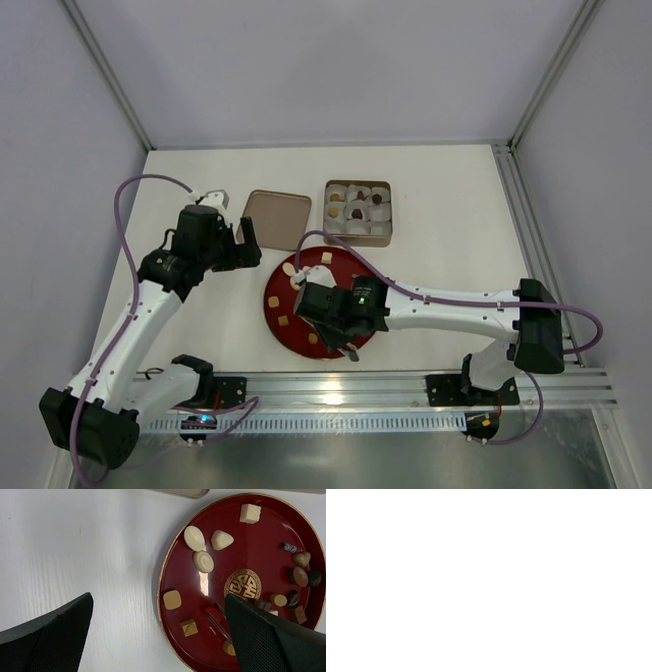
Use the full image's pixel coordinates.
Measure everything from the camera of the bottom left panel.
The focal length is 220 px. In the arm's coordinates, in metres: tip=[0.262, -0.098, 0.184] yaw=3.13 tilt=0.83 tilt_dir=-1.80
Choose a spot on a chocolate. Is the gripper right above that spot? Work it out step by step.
Chocolate: pixel (194, 538)
Spot straight below the gripper: (132, 577)
Offset right in the image: about 0.086 m
Offset up in the image: about 0.056 m
Image right, in the arm's axes = (cos(yaw), sin(yaw)) = (cos(3.13), sin(3.13)) = (-1.000, 0.012)
Image up, in the arm's axes = (-sin(yaw), cos(yaw)) = (-0.012, -1.000)
Move = offset right * image right + offset up * image up = 0.086 * (-1.000, 0.012) + 0.056 * (-0.012, -1.000) = (-0.087, -0.055) m
New position = tip + move = (0.262, -0.098) + (-0.087, -0.055) = (0.175, -0.153) m
Length of the move = sqrt((-0.087)^2 + (-0.055)^2) = 0.103 m
Lined up (within 0.02 m)? 0.103 >= 0.02, so no
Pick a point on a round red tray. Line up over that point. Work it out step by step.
Round red tray: pixel (261, 546)
Spot straight below the gripper: (132, 577)
Offset right in the image: about 0.212 m
Offset up in the image: about 0.045 m
Image right, in the arm's axes = (cos(yaw), sin(yaw)) = (cos(3.13), sin(3.13)) = (-1.000, 0.012)
Image up, in the arm's axes = (-sin(yaw), cos(yaw)) = (-0.012, -1.000)
Move = offset right * image right + offset up * image up = 0.212 * (-1.000, 0.012) + 0.045 * (-0.012, -1.000) = (-0.213, -0.042) m
New position = tip + move = (0.262, -0.098) + (-0.213, -0.042) = (0.049, -0.140) m
Length of the move = sqrt((-0.213)^2 + (-0.042)^2) = 0.217 m
Lined up already (within 0.02 m)? 0.217 >= 0.02, so no
